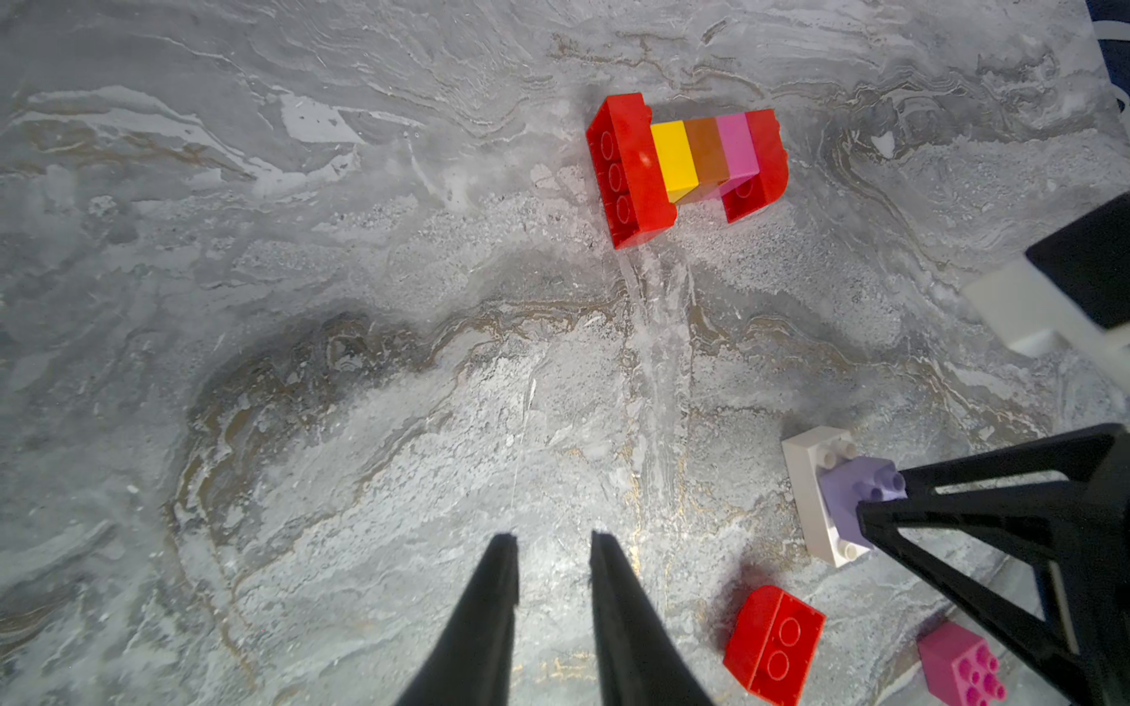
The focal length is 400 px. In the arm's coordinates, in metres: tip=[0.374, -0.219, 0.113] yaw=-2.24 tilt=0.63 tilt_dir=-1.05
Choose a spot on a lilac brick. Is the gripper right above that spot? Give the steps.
Lilac brick: pixel (857, 495)
Where the gripper would land: (501, 469)
Error right in the picture ≈ 0.179 m
Error up in the picture ≈ -0.015 m
Picture right, in the arm's axes = (cos(yaw), sin(yaw)) = (cos(-2.24), sin(-2.24)) = (-0.620, -0.784)
Picture up, in the arm's axes = (-sin(yaw), cos(yaw)) = (0.784, -0.620)
Move = error right × picture right + error up × picture up = 0.179 × (-0.620, -0.784) + (-0.015) × (0.784, -0.620) = (-0.123, -0.131) m
Target = tip + move = (0.374, -0.219) + (-0.123, -0.131) = (0.251, -0.350) m
Length of the move = √((-0.123)² + (-0.131)²) = 0.180 m
Lined up (within 0.02 m)? 0.180 ≥ 0.02, so no
